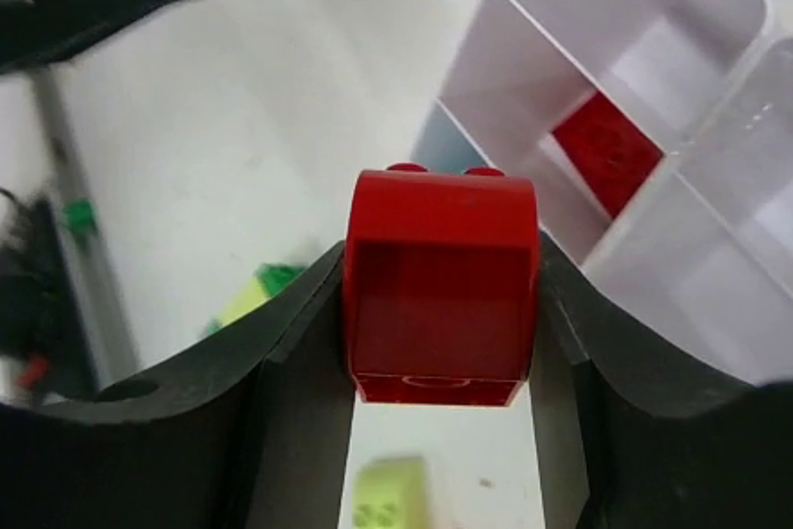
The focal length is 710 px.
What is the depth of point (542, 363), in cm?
10.8
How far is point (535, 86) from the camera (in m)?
0.315
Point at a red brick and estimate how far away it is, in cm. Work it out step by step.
Position in the image: (440, 280)
Opposite edges: (435, 403), (445, 174)
Size in pixels = √((445 - 435)² + (403 - 174)²) = 229 px
Physical size ≈ 4.2 cm
Distance from the camera = focal length · physical size / size in pixels = 710 · 4.2 / 229 = 13.0 cm
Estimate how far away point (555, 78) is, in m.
0.319
